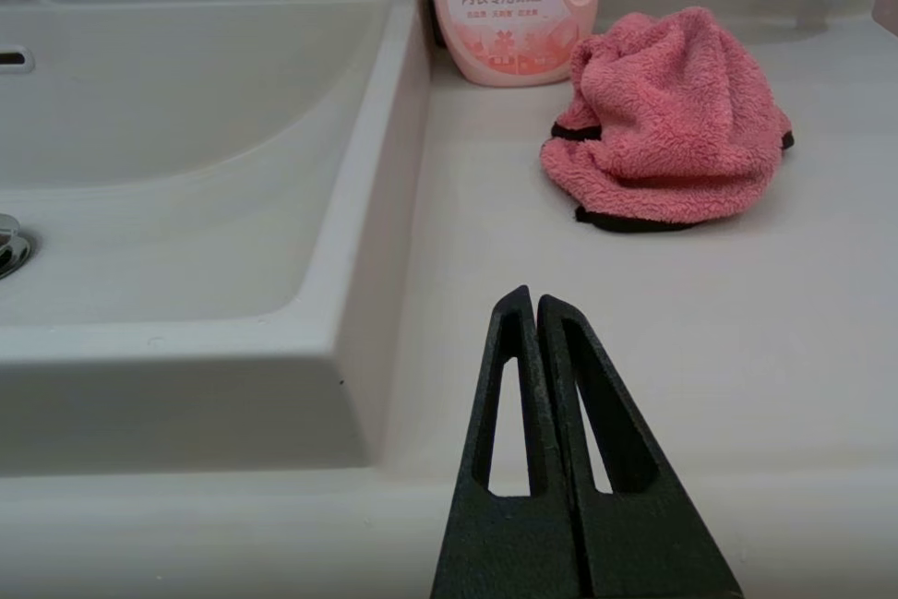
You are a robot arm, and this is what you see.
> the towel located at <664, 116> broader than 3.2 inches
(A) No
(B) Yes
B
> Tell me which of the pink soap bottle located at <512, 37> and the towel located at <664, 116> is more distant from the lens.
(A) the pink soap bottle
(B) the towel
A
